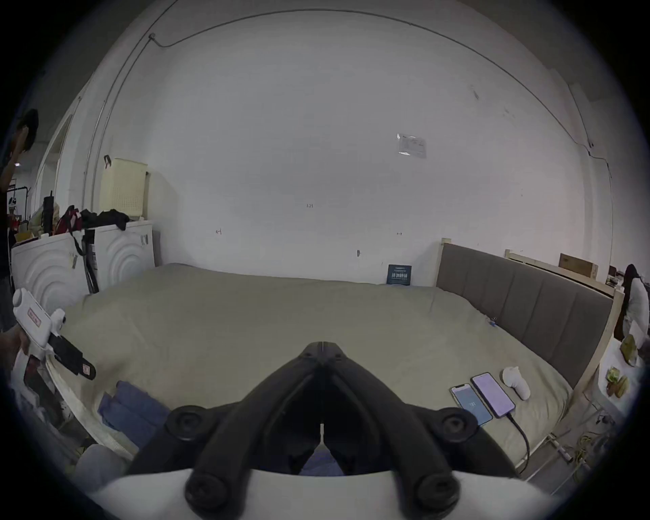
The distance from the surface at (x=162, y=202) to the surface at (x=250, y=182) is 84.1 cm.
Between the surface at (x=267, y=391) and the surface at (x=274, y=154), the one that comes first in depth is the surface at (x=267, y=391).
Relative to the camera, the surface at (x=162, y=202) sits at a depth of 116.7 cm.
